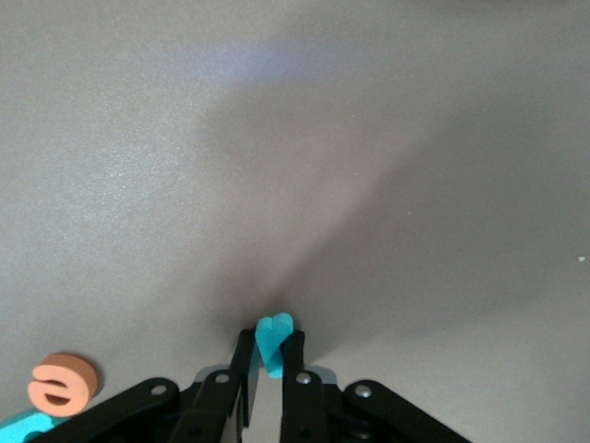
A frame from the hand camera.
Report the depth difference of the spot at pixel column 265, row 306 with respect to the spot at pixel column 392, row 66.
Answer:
About 2.2cm.
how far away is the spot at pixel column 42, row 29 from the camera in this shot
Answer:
About 12.5cm.
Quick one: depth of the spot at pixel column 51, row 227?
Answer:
About 14.2cm.
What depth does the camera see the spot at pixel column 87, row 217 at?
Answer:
About 14.2cm.
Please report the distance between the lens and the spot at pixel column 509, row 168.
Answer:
About 14.2cm.
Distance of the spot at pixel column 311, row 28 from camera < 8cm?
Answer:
No.
